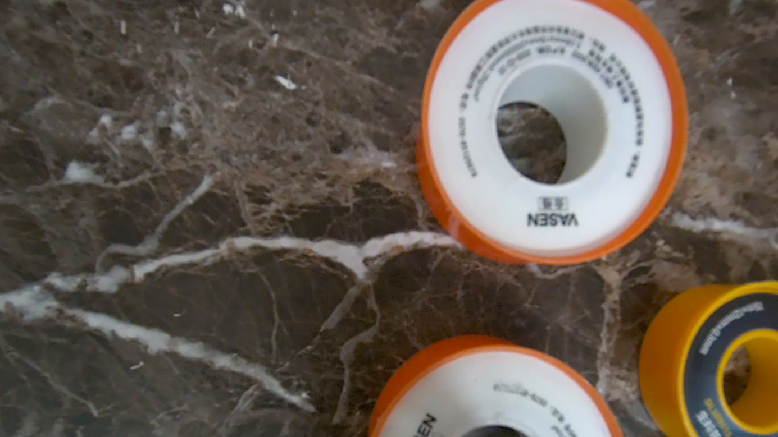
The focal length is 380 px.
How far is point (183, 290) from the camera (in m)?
0.120
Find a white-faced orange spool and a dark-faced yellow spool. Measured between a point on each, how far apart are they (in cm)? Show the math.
White-faced orange spool: pixel (554, 43), depth ~ 10.2 cm
Dark-faced yellow spool: pixel (775, 436), depth ~ 11.1 cm
Difference across the image ~ 12.5 cm
Depth difference = 11.1 - 10.2 = 0.9 cm
Total distance = sqrt(difference across the image**2 + depth difference**2) = sqrt(12.5**2 + 0.9**2) = 12.5 cm
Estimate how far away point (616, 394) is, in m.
0.126
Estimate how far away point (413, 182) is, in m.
0.123
